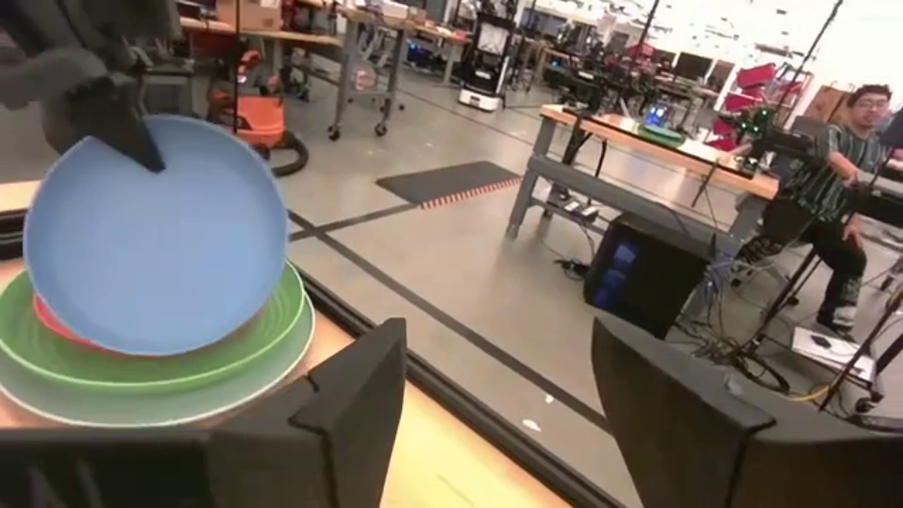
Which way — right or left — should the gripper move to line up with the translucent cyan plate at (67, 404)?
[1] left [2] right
1
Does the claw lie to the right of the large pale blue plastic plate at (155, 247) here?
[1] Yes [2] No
1
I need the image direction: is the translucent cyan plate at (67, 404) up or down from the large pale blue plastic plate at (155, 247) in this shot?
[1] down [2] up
1
